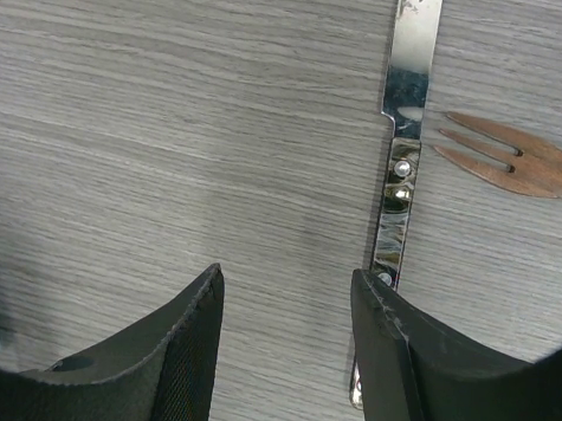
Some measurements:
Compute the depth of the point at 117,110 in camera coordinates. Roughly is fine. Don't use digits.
two hundred ten millimetres
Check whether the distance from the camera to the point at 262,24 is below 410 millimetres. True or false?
true
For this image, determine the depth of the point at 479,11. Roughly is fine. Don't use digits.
one hundred eighty-three millimetres
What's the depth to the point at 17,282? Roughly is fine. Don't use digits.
two hundred twenty-three millimetres
